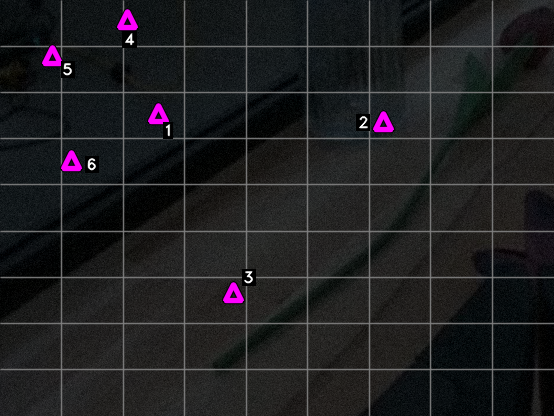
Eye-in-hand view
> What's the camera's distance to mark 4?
3.15 m
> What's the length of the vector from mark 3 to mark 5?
2.79 m
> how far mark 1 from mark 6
0.30 m
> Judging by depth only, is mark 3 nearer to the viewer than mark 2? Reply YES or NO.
YES
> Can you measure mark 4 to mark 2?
2.88 m
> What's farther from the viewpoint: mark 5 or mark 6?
mark 5
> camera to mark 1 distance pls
2.45 m
